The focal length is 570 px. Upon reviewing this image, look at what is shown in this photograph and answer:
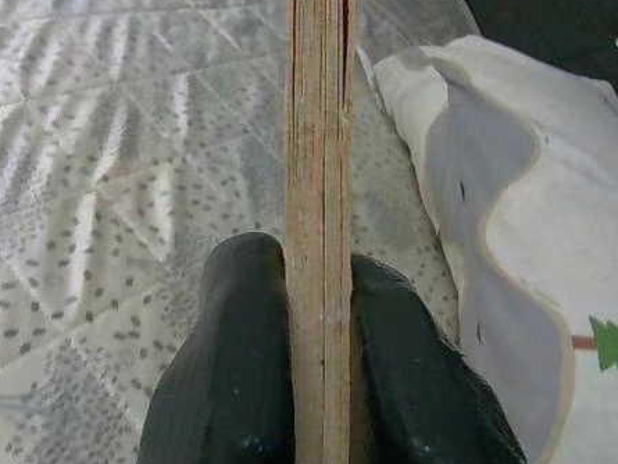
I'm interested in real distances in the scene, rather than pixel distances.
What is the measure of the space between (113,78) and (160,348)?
0.286 m

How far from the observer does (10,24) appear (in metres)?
0.512

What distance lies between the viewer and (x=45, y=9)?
0.548m

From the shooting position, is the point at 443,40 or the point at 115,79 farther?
the point at 443,40

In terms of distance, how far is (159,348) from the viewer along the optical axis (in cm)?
39.4

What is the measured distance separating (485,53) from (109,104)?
46.6 centimetres

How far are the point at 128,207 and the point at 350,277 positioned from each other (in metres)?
0.408

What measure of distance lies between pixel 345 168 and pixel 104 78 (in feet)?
1.674

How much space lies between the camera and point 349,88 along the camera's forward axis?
3.57 inches

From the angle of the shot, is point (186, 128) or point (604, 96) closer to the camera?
point (186, 128)

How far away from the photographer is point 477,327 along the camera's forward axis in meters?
0.514

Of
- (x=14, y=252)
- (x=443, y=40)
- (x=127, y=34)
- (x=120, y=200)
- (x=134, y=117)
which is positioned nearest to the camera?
(x=14, y=252)

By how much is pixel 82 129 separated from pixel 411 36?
2.134 feet

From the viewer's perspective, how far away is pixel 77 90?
502mm

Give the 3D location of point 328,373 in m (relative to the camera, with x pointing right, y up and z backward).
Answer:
(0.002, -0.018, -0.072)

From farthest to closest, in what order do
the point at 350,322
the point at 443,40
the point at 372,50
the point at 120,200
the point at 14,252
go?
the point at 443,40
the point at 372,50
the point at 120,200
the point at 14,252
the point at 350,322

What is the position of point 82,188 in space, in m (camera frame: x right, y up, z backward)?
(-0.182, 0.035, -0.443)

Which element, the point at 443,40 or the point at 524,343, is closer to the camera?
the point at 524,343

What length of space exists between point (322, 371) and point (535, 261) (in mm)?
472

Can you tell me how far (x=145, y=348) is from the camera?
0.389 m

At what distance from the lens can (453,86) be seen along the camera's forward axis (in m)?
0.662

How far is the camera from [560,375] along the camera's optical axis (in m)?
0.450

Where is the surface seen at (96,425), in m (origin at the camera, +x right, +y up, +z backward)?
(-0.133, -0.122, -0.343)
